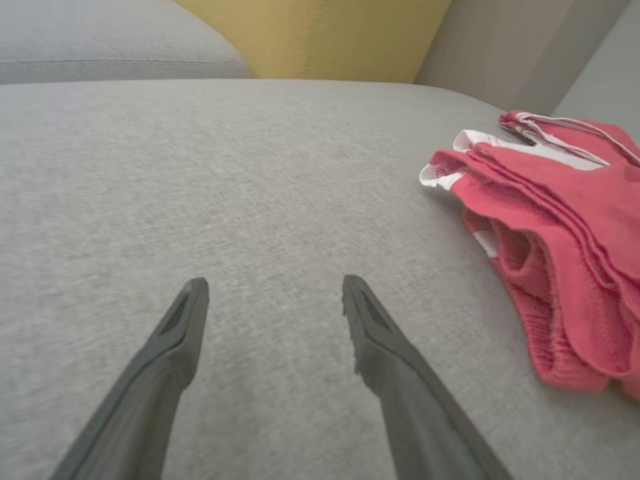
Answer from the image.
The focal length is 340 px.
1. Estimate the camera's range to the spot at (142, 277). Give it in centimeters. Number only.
12
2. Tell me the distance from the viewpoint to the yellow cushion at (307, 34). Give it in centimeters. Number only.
51
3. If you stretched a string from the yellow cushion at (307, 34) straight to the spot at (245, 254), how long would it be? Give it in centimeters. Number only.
48
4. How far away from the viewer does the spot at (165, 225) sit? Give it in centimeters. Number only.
14
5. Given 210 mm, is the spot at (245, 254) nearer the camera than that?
Yes
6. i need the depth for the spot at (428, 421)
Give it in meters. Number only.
0.07
